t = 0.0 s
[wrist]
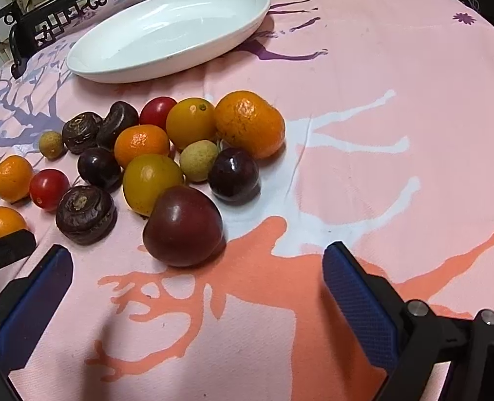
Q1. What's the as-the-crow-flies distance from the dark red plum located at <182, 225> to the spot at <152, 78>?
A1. 6.9 inches

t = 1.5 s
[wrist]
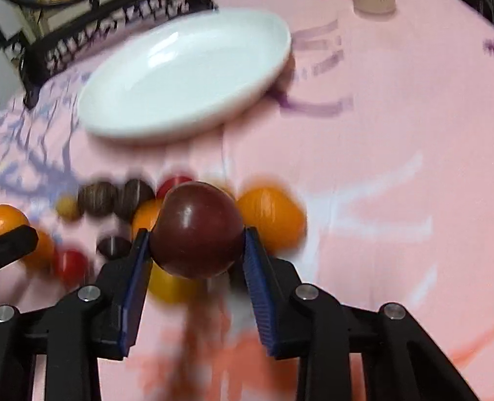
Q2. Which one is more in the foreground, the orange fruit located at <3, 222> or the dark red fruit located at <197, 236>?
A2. the dark red fruit

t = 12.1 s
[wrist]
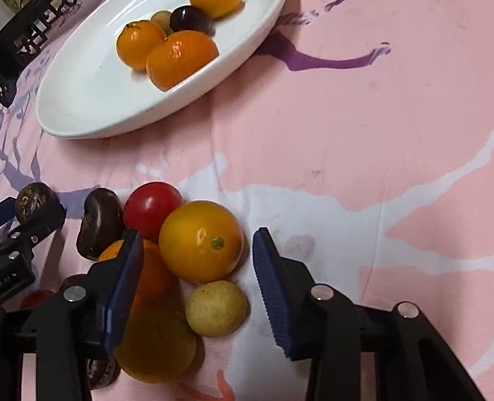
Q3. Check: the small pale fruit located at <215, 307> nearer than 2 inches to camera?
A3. no

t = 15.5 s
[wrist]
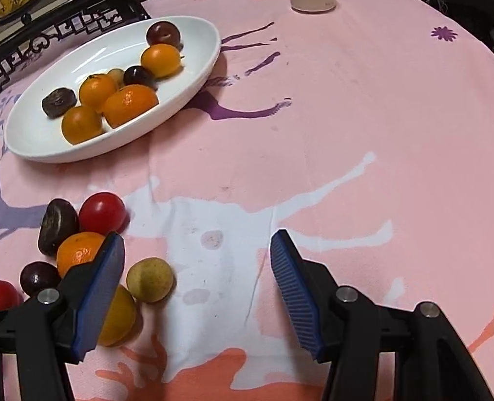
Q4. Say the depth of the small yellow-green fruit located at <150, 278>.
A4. 5.7 inches

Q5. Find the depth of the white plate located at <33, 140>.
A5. 9.8 inches

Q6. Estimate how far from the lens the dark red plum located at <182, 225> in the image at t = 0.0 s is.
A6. 5.2 inches

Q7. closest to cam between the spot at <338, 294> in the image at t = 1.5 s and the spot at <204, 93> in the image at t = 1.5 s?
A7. the spot at <338, 294> in the image at t = 1.5 s

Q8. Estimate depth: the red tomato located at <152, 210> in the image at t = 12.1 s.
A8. 5.4 inches

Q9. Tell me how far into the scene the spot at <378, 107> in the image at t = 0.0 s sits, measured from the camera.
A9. 7.9 inches

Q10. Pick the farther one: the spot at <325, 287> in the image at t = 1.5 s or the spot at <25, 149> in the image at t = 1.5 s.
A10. the spot at <25, 149> in the image at t = 1.5 s

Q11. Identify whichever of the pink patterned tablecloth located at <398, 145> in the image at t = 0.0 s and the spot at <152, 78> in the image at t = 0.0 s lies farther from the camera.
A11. the spot at <152, 78> in the image at t = 0.0 s

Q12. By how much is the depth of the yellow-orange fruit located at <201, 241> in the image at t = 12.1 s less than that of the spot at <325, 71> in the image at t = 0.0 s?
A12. 4.8 inches

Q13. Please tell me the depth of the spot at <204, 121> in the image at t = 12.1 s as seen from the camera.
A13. 7.0 inches

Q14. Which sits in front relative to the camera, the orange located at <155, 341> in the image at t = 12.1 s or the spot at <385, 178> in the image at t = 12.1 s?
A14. the orange located at <155, 341> in the image at t = 12.1 s

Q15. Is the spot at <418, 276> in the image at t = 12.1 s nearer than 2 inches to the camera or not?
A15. no

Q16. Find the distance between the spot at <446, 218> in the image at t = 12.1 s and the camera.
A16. 4.3 inches

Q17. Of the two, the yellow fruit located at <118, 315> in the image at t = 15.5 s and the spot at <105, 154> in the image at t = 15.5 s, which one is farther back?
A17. the spot at <105, 154> in the image at t = 15.5 s

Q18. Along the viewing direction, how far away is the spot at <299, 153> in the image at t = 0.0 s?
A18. 7.4 inches

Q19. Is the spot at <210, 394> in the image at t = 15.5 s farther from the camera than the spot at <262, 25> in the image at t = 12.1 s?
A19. no

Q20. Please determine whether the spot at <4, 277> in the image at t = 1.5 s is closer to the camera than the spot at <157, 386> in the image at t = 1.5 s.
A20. no

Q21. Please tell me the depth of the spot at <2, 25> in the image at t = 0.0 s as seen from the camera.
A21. 35.7 inches

